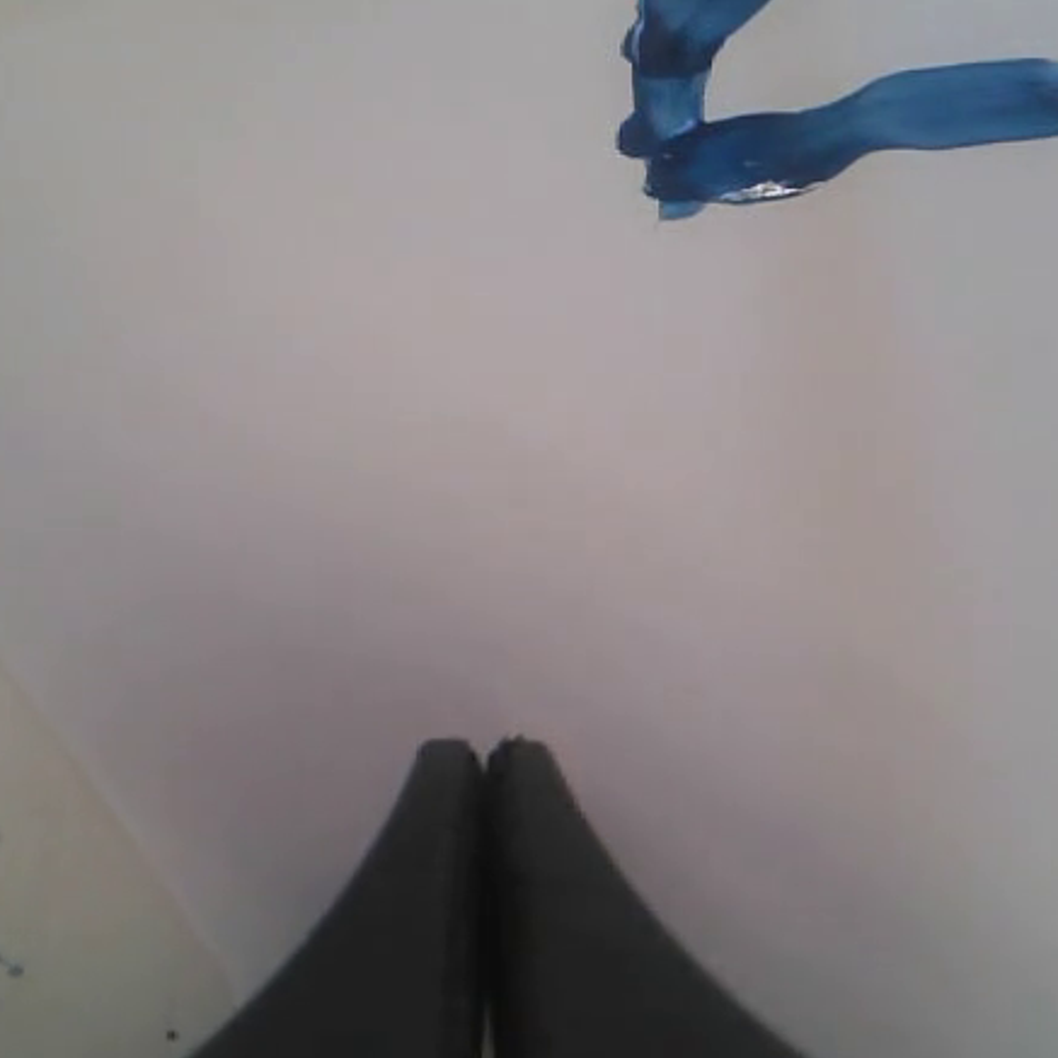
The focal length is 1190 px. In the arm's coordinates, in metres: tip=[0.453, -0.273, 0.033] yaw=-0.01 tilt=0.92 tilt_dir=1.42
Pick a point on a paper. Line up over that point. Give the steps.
Paper: pixel (495, 470)
Spot straight below the gripper: (460, 864)
Error right in the picture ≈ 0.004 m
Error up in the picture ≈ 0.051 m
Picture right, in the arm's axes = (cos(yaw), sin(yaw)) = (cos(-0.01), sin(-0.01)) = (1.000, -0.010)
Picture up, in the arm's axes = (-sin(yaw), cos(yaw)) = (0.010, 1.000)
Move = error right × picture right + error up × picture up = 0.004 × (1.000, -0.010) + 0.051 × (0.010, 1.000) = (0.005, 0.051) m
Goal = tip + move = (0.453, -0.273) + (0.005, 0.051) = (0.458, -0.222) m
Distance to move = √(0.005² + 0.051²) = 0.051 m
Lined up to begin with (within 0.02 m)? 0.051 ≥ 0.02, so no
